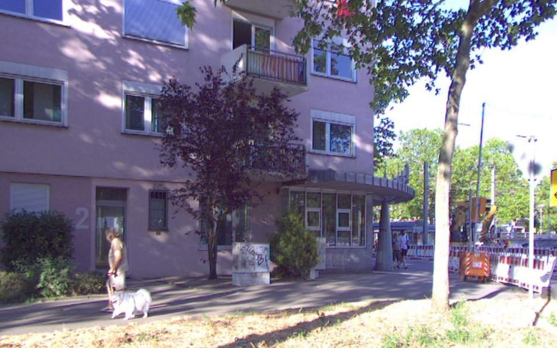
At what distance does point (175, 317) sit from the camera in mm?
9195

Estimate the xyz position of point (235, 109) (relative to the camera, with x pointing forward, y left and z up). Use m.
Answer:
(15.66, 1.16, 1.62)

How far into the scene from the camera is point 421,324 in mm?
9027

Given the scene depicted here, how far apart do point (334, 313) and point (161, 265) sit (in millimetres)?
9165

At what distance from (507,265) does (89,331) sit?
15896 millimetres

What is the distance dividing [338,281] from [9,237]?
9023mm

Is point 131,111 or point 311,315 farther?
point 131,111

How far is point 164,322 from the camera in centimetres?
879

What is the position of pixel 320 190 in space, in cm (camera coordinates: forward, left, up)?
(2142, -150, -60)

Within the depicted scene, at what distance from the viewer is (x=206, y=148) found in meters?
15.8

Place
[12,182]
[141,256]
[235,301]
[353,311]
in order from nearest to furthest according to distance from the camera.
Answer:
[353,311] → [235,301] → [12,182] → [141,256]

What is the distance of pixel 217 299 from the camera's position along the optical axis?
1236cm

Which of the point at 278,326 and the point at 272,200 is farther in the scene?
the point at 272,200

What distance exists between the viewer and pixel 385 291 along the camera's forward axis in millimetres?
14718

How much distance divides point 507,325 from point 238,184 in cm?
957

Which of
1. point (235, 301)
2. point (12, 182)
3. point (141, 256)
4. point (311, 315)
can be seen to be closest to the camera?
point (311, 315)

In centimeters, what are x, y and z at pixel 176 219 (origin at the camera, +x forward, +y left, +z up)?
(1808, 321, -139)

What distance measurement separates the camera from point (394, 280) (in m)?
18.3

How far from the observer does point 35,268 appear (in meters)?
12.1

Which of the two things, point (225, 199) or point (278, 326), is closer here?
point (278, 326)

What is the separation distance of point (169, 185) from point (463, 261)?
11173mm

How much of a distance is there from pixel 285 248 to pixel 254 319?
28.4 ft

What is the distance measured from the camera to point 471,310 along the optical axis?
1013 cm
